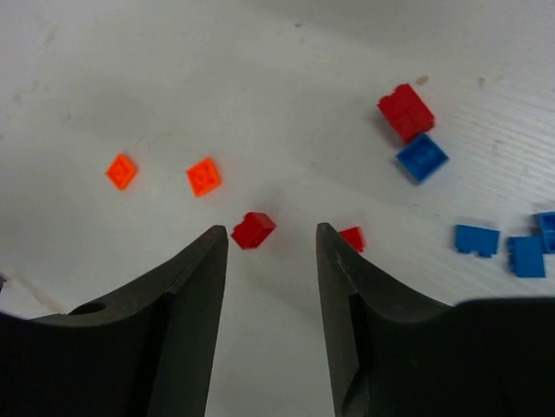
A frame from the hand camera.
Prompt: Moving sideways at a steady speed, the small blue brick near (422, 156) would exit the picture slowest by heading which way, left or right?
Response: left

Prompt: Which direction, right or left as seen in the image, should the small blue brick near (422, 156) be nudged to get it closer to the small orange brick near (205, 178)?
Response: left

